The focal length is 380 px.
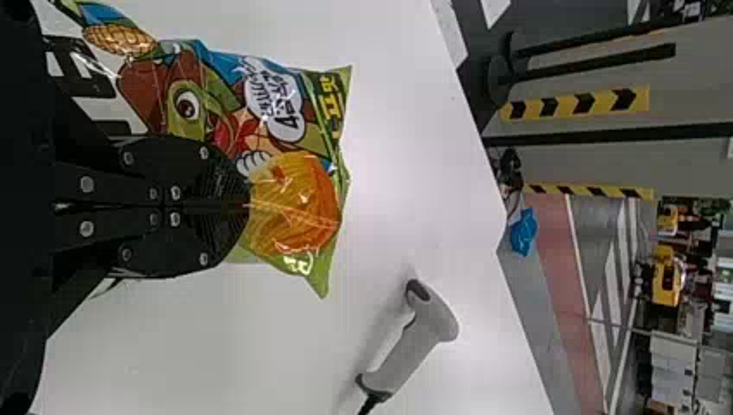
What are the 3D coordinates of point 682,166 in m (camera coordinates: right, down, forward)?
(1.721, -0.213, 2.027)

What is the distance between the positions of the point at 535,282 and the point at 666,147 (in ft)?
5.513

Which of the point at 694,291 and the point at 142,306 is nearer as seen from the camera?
the point at 142,306

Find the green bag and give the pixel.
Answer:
(299, 213)

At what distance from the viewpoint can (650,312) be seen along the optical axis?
725.0 cm

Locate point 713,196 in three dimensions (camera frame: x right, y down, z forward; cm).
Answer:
(189.5, -5.2, 203.3)

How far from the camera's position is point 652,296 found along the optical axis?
23.917 feet

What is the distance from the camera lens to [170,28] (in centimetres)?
28.7

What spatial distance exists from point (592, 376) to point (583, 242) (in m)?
2.053

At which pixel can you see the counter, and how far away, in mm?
(216, 344), 330 mm

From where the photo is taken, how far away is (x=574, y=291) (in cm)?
435.8

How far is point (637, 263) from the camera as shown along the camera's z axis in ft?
24.577

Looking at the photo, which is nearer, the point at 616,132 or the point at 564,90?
the point at 616,132

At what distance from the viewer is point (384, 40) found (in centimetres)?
46.4

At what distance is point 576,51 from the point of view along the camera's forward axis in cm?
255.2

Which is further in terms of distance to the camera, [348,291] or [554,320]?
[554,320]

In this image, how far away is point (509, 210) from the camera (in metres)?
2.515

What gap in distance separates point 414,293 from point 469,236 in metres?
0.201

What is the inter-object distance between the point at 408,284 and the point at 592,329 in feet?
18.451
